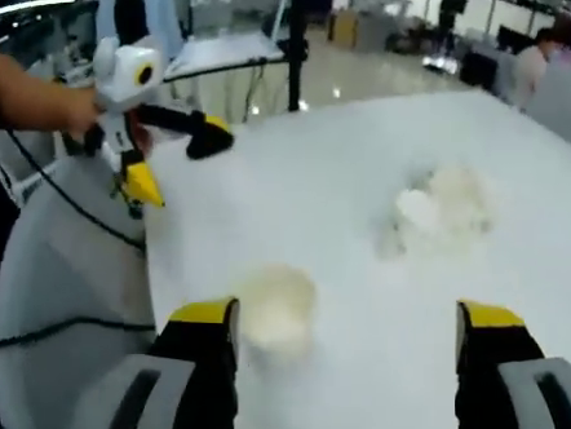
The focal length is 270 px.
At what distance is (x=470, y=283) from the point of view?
0.281 meters

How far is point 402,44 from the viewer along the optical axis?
4.233 metres

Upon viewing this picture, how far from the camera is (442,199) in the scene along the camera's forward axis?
0.281 meters

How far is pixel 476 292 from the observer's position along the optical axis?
0.270 metres

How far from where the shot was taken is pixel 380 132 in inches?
22.03

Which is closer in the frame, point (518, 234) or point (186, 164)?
point (518, 234)

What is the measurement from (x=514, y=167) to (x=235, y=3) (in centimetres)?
606.0

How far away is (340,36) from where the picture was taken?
14.172ft

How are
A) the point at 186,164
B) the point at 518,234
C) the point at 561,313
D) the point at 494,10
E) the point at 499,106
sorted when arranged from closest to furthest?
the point at 561,313
the point at 518,234
the point at 186,164
the point at 499,106
the point at 494,10

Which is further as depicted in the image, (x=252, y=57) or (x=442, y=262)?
(x=252, y=57)

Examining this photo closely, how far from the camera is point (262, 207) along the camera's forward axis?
1.332ft

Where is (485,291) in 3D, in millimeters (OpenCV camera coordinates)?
(242, 107, 269)

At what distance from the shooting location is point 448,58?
12.076ft

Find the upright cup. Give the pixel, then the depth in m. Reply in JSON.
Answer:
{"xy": [277, 308], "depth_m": 0.206}

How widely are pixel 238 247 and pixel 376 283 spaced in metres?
0.178

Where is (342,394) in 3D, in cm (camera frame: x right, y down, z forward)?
(4.3, 17.3, 21.6)

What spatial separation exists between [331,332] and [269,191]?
0.786ft

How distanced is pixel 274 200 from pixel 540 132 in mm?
914
